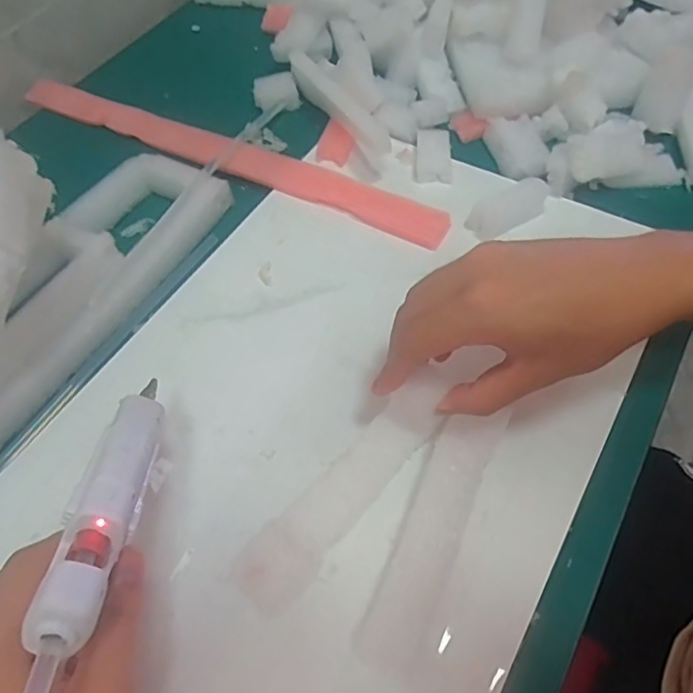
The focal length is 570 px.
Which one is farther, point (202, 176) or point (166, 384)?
point (202, 176)

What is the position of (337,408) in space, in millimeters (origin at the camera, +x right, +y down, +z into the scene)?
(-6, 39, 358)

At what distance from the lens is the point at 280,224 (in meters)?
0.45

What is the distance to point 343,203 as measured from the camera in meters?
0.45

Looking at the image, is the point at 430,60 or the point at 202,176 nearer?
the point at 202,176

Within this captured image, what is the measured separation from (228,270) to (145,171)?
12.1 centimetres

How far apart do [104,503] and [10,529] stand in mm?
145

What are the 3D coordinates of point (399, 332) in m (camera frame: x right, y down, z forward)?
(0.027, -0.007, 0.294)

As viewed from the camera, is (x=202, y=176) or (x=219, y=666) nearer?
(x=219, y=666)

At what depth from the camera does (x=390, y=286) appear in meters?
0.41

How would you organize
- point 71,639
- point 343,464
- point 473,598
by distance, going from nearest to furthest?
point 71,639 → point 473,598 → point 343,464

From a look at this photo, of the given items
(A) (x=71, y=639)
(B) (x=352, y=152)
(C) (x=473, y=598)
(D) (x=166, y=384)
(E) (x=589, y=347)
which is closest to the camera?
(A) (x=71, y=639)

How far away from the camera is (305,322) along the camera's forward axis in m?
0.40

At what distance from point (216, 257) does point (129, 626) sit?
27.2 centimetres

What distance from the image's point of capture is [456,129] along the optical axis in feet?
1.68

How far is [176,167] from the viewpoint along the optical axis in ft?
1.51

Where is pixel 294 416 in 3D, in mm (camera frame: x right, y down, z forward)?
(-32, 44, 358)

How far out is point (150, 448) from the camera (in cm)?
26.2

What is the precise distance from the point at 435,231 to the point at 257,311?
0.14 m

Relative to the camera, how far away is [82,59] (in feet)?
2.01

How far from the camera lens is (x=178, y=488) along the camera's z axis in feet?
1.09

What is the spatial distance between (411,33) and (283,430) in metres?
0.39

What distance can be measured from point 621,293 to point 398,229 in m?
0.20
